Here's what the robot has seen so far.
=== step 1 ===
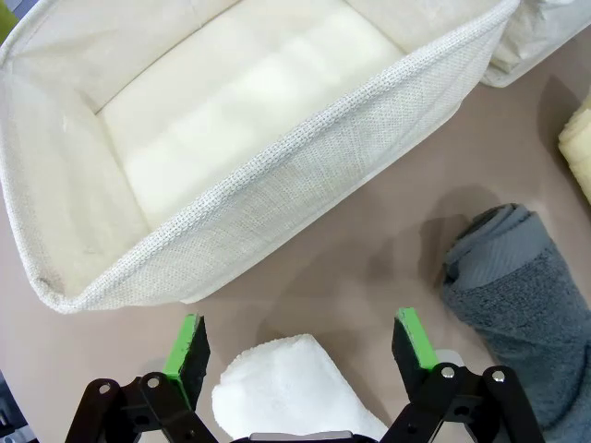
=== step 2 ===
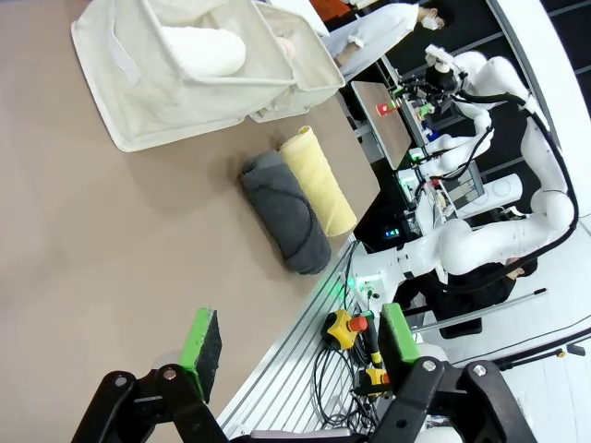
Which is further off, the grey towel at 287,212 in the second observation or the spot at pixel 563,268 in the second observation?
Ranking the grey towel at 287,212 in the second observation and the spot at pixel 563,268 in the second observation by depth, the farther comes out as the spot at pixel 563,268 in the second observation.
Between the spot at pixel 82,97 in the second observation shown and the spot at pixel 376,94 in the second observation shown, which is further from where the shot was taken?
In terms of distance to the camera, between the spot at pixel 376,94 in the second observation shown and the spot at pixel 82,97 in the second observation shown the larger belongs to the spot at pixel 376,94 in the second observation shown.
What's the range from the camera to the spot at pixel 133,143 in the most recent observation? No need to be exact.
Relative to the camera, the spot at pixel 133,143 in the most recent observation sits at a depth of 14 in.
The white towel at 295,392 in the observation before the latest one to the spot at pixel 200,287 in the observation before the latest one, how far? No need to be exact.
Measured point to point, the white towel at 295,392 in the observation before the latest one and the spot at pixel 200,287 in the observation before the latest one are 3 in apart.
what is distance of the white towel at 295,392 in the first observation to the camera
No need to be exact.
The white towel at 295,392 in the first observation has a depth from the camera of 7 in.
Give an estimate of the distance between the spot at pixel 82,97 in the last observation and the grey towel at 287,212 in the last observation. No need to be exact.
The straight-line distance between the spot at pixel 82,97 in the last observation and the grey towel at 287,212 in the last observation is 13 in.
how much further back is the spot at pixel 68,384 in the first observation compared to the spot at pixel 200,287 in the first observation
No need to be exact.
From the camera, the spot at pixel 68,384 in the first observation is more distant than the spot at pixel 200,287 in the first observation by 2 in.
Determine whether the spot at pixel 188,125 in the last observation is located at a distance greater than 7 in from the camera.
yes
